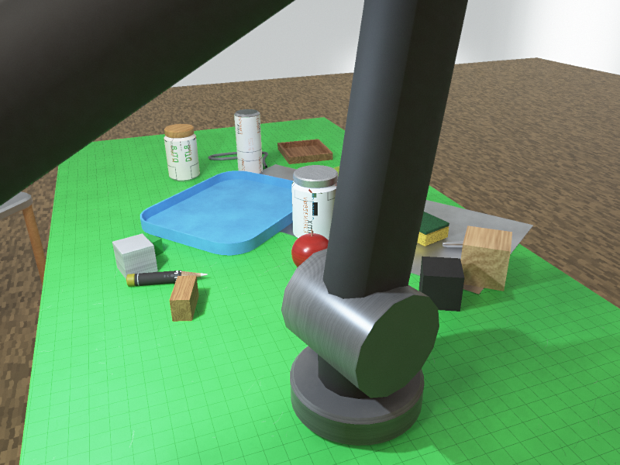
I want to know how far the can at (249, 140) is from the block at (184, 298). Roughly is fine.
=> 21in
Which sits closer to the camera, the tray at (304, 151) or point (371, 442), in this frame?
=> point (371, 442)
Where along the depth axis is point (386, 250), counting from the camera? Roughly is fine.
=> 19in
